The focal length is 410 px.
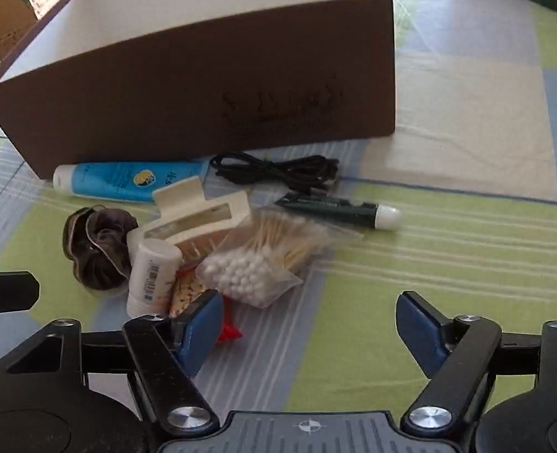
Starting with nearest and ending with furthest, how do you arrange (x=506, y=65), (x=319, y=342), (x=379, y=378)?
(x=379, y=378) < (x=319, y=342) < (x=506, y=65)

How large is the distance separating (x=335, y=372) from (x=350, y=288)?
0.05 m

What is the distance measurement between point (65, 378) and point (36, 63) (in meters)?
0.41

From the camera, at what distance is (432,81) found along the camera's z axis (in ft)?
1.10

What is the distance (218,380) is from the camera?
8.80 inches

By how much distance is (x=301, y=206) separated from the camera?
27.8 centimetres

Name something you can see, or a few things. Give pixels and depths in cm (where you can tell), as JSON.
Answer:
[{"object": "swab bag", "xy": [255, 259], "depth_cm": 21.0}, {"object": "red packet", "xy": [230, 331]}]

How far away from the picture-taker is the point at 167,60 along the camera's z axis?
10.05 inches

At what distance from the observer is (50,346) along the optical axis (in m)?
0.08

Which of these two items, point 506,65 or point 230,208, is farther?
point 506,65

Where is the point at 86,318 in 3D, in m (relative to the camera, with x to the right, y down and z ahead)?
(-0.137, 0.066, 0.266)

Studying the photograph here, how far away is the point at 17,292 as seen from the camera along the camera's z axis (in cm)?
16.6

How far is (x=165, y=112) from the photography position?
0.969ft

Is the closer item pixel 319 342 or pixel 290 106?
pixel 319 342

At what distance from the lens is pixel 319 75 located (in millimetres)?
263

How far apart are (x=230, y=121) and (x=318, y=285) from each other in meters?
0.14

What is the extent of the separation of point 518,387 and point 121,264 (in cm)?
23.6

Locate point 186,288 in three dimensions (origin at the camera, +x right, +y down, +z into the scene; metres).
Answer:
(-0.053, 0.036, 0.234)
